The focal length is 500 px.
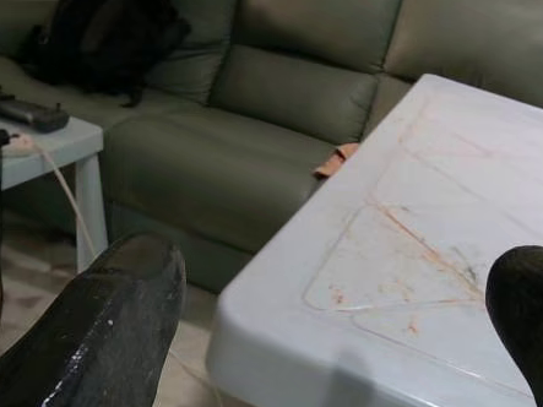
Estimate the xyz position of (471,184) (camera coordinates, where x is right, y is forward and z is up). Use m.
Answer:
(0.182, 0.437, 0.017)

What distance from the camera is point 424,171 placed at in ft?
1.46

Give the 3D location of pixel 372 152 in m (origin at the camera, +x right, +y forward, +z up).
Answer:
(0.094, 0.461, 0.048)

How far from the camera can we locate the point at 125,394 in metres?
0.07

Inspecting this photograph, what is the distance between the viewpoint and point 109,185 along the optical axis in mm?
1124

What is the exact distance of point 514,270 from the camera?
0.09 m

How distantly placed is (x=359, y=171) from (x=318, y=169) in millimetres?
651

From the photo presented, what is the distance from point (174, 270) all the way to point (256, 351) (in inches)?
5.50

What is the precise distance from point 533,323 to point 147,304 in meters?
0.07

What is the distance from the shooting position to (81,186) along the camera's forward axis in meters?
1.02

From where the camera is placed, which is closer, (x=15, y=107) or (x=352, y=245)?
(x=352, y=245)

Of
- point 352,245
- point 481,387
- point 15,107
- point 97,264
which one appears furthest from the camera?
point 15,107

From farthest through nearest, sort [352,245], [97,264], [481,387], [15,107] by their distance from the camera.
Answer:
[15,107], [352,245], [481,387], [97,264]

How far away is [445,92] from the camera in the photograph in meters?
0.75

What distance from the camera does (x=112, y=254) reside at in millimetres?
86

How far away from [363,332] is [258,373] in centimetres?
5.3

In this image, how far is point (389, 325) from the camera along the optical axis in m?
0.24

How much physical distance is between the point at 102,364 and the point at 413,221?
0.31m

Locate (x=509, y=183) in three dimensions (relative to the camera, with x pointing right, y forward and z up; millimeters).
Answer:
(228, 458, 20)

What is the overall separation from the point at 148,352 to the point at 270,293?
16.6 cm

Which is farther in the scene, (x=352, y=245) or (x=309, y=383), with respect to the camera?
(x=352, y=245)

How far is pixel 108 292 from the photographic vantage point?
0.07 metres

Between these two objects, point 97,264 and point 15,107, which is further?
point 15,107
